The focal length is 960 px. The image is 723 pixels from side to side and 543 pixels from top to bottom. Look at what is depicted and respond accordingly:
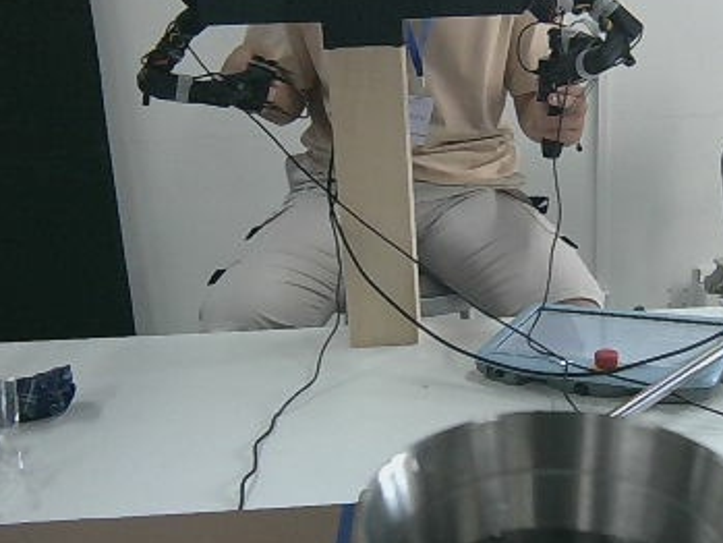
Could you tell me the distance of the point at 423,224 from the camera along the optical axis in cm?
169.1

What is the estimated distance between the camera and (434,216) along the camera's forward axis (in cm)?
168.1

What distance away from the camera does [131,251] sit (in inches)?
104.48

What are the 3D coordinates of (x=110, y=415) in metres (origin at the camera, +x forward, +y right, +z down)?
(1.171, -0.291, 0.170)

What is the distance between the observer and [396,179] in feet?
4.16

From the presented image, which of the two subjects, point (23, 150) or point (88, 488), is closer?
point (88, 488)

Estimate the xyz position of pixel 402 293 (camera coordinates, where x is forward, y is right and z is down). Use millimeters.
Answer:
(1293, 56, 29)

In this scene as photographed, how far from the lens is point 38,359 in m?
1.37

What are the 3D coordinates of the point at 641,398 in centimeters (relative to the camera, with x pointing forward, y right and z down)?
(98.5, 29.4, 13.4)

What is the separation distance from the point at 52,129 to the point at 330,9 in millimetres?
1454

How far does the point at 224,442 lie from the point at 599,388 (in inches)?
16.73

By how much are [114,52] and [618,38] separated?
163.1 cm

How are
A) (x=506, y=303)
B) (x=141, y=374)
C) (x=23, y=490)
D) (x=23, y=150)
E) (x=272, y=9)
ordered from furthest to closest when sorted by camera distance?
1. (x=23, y=150)
2. (x=506, y=303)
3. (x=141, y=374)
4. (x=272, y=9)
5. (x=23, y=490)

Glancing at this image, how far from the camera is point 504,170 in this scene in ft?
5.64

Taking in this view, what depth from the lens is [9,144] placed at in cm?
248.5

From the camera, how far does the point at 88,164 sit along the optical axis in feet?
8.21

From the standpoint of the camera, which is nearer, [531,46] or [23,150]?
[531,46]

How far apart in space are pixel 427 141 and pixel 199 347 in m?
0.57

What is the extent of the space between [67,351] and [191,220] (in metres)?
1.25

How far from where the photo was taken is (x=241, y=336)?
4.616 ft

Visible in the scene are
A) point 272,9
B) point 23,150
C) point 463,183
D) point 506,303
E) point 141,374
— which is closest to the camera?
point 272,9

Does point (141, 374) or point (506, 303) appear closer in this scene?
point (141, 374)

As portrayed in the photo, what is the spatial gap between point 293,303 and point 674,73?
148.2 cm
